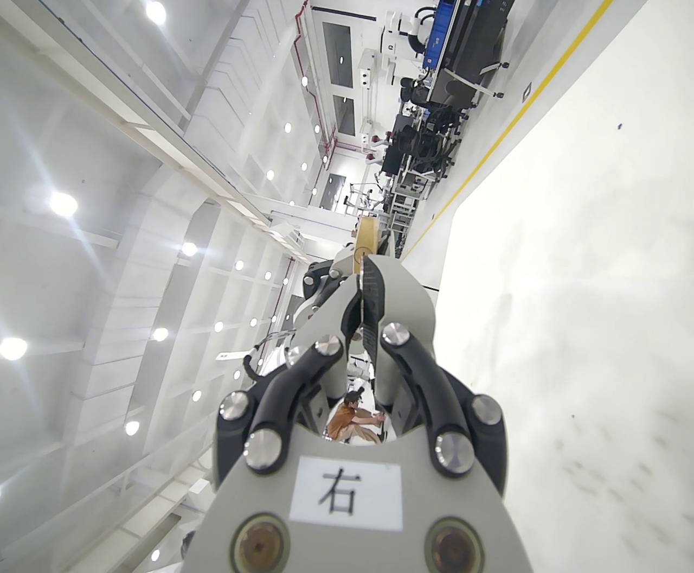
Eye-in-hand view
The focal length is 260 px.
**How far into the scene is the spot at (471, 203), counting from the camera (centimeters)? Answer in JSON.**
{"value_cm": 49.9}

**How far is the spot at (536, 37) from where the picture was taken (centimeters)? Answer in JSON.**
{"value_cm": 196.8}

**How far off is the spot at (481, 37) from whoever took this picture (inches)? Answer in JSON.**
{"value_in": 89.1}

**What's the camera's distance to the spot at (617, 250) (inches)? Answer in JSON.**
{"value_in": 6.6}

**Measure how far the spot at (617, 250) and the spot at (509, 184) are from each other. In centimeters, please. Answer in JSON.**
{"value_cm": 22.1}

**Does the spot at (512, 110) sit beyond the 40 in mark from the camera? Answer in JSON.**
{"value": true}

